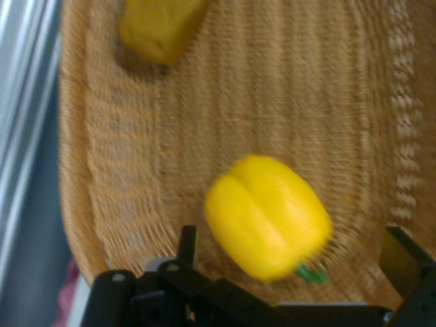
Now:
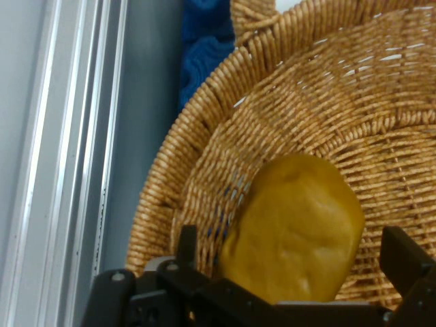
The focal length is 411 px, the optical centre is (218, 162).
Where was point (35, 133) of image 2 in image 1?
out of view
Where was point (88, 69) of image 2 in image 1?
out of view
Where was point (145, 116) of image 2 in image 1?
out of view
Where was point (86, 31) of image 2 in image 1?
out of view
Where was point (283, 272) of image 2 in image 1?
[156, 11]
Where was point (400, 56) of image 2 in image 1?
out of view
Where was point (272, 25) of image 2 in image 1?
out of view
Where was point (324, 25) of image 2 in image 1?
out of view
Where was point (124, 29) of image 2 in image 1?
out of view
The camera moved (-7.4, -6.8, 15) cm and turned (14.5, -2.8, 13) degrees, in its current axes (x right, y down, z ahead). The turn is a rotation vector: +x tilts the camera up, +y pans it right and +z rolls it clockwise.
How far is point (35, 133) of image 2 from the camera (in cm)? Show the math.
In image 1: out of view, so can't triangulate
Depth ≈ 37.2 cm
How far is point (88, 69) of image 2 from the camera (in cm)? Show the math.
In image 1: out of view, so can't triangulate
Depth ≈ 38.4 cm
